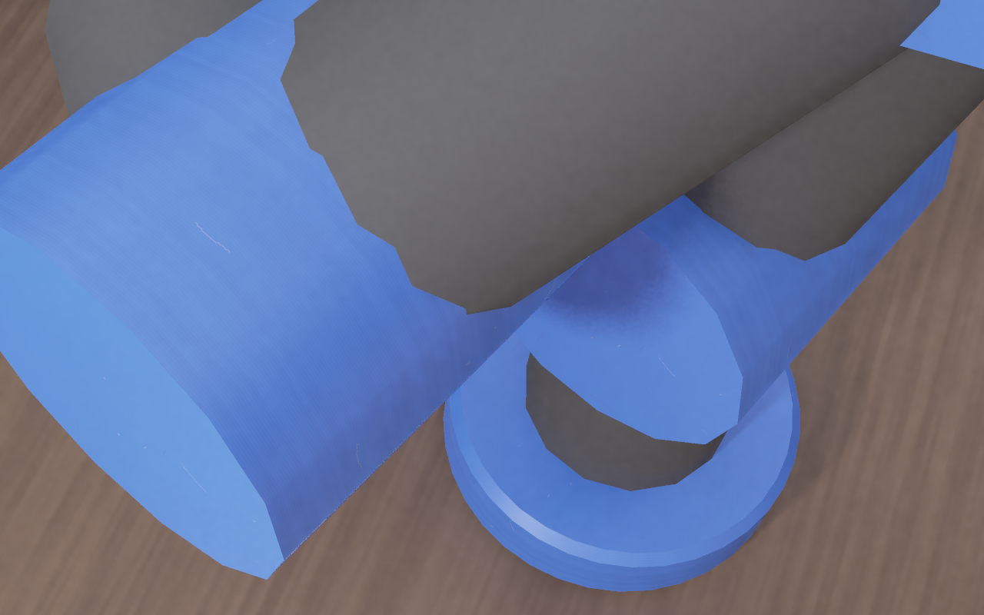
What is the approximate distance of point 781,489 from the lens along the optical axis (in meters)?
0.613

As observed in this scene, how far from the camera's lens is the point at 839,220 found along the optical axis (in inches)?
16.93

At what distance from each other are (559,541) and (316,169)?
0.974ft

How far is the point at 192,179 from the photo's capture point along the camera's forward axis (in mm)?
319

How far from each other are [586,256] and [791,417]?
0.292 metres

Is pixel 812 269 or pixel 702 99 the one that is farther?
pixel 812 269

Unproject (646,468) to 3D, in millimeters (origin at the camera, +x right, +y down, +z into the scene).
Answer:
(56, 58, 585)

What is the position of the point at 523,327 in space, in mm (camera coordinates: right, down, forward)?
(10, 6, 514)

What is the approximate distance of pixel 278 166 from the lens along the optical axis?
32.3 cm

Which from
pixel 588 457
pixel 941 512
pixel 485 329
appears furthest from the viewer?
pixel 941 512

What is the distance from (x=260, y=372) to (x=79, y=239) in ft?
0.141

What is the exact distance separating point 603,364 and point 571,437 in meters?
0.097

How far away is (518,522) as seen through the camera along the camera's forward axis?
0.595 metres

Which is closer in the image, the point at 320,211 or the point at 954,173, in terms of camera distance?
the point at 320,211

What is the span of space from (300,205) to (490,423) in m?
0.298

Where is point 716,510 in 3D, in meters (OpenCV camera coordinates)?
(0.084, 0.076, 0.602)

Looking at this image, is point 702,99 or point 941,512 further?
point 941,512

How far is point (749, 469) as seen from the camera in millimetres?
612

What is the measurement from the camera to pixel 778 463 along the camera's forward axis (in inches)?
24.18

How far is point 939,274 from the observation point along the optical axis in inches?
27.81

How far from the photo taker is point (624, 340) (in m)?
0.476

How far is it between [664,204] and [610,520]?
26.9 centimetres

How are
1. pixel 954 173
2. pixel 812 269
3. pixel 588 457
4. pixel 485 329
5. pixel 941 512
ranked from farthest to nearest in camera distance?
1. pixel 954 173
2. pixel 941 512
3. pixel 588 457
4. pixel 812 269
5. pixel 485 329
